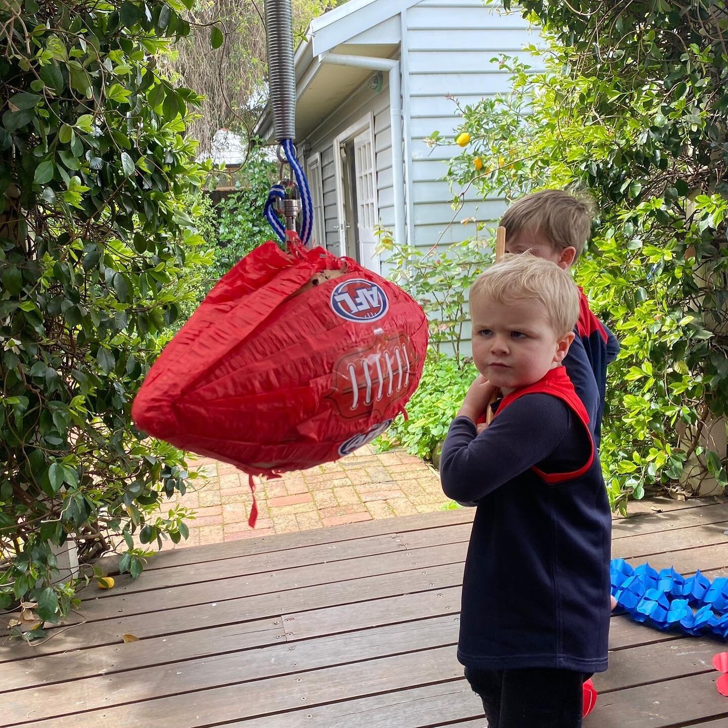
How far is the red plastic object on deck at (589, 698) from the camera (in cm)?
181.0
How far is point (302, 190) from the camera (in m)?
1.028
